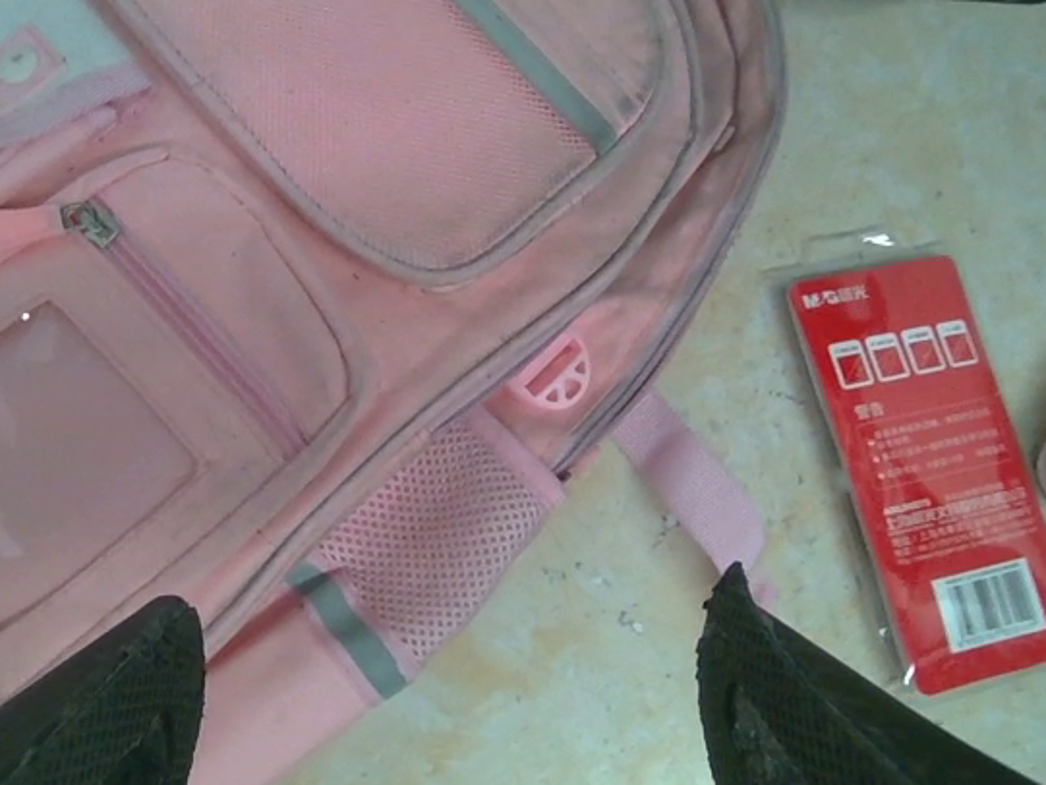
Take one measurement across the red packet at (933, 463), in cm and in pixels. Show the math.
Real size: about 15.7 cm
Opposite edges: (871, 265), (999, 673)
Apparent size = sqrt((999 - 871)^2 + (673 - 265)^2) = 428 px
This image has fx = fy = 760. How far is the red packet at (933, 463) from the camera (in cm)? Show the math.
Distance = focal length * real size / apparent size = 760 * 15.7 / 428 = 27.9 cm
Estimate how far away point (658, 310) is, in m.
0.255
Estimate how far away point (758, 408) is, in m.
0.299
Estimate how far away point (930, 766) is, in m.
0.054
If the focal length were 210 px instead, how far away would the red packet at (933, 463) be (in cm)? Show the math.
Distance = focal length * real size / apparent size = 210 * 15.7 / 428 = 7.7 cm
